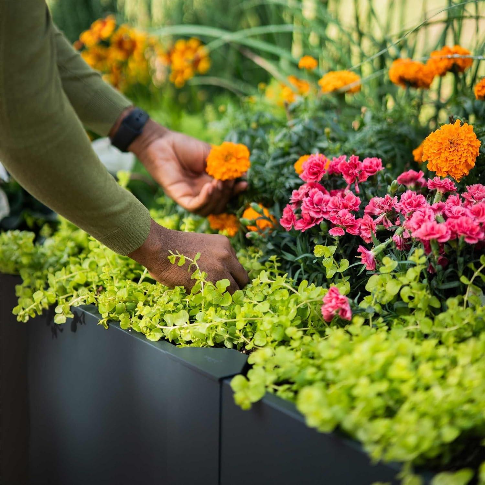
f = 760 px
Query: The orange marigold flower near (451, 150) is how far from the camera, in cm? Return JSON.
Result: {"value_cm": 98.8}
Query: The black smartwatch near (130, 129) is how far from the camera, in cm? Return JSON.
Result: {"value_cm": 135.5}
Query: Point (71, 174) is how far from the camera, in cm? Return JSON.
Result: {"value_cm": 90.8}
